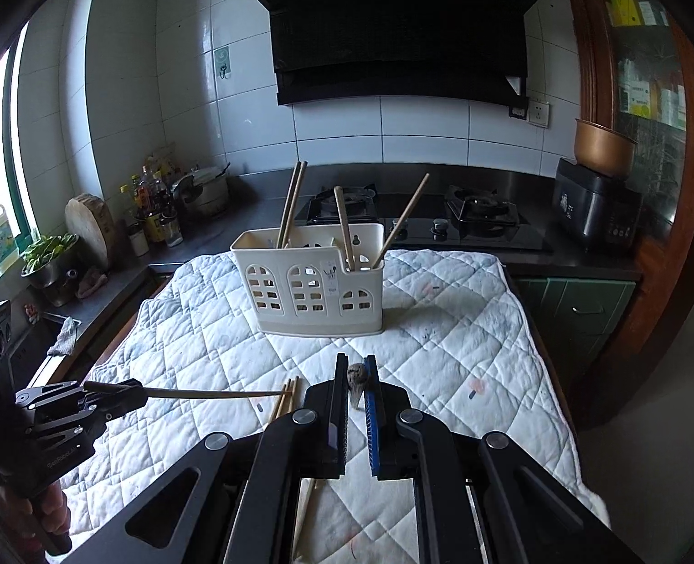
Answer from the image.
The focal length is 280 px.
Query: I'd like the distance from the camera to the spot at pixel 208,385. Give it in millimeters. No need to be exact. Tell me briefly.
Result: The depth is 337 millimetres.
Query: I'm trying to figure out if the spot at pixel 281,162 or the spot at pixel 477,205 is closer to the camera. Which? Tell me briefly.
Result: Closer: the spot at pixel 477,205
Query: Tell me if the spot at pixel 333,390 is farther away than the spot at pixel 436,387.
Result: nope
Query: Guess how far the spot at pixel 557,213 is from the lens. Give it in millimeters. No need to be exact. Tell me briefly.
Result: I'd estimate 713 millimetres.
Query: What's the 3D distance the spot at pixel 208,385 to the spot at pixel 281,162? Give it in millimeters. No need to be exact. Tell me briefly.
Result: About 971 millimetres apart.
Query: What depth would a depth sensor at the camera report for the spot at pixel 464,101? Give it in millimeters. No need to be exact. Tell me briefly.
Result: Roughly 823 millimetres.
